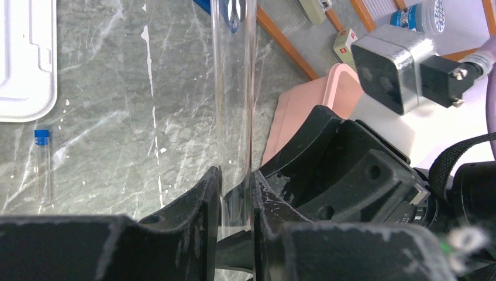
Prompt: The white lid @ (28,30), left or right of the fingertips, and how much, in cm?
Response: left 22.6

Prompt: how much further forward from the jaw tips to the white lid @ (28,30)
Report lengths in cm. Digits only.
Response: 17.4

